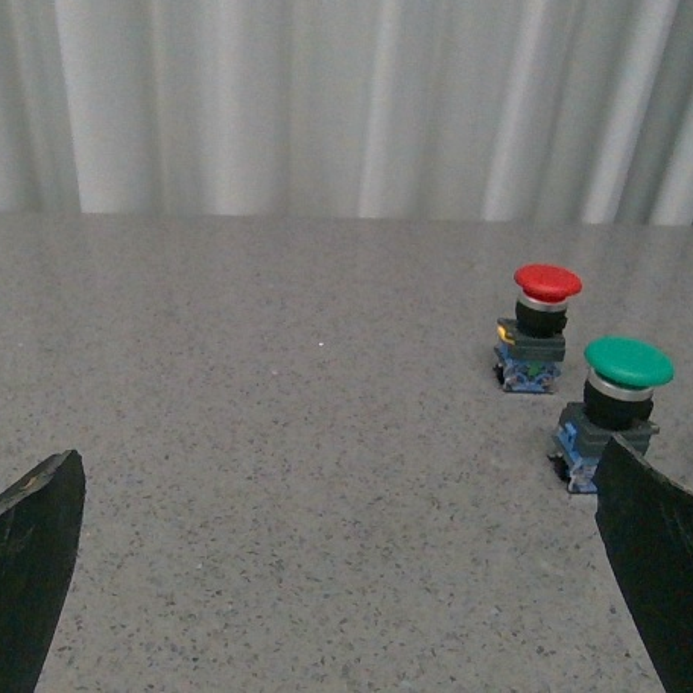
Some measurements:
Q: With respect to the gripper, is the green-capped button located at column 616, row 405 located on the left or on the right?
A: right
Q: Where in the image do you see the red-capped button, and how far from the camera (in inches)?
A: column 540, row 330, 14.4 inches
